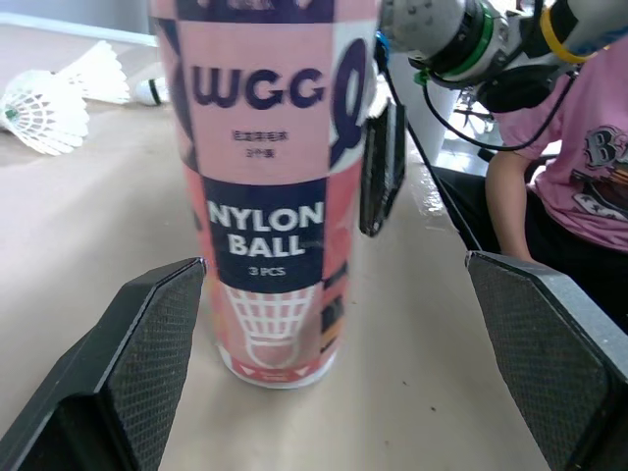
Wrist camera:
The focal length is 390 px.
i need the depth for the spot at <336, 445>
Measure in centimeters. Looks like 14.3 centimeters.
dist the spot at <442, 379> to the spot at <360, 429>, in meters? I'd say 0.047 meters.
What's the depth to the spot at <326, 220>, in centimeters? 11.7 centimeters or so.
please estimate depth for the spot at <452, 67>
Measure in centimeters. It's roughly 31.0 centimeters from the lens.
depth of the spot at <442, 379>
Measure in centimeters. I'd say 17.3 centimeters.
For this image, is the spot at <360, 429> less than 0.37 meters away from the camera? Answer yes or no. Yes.
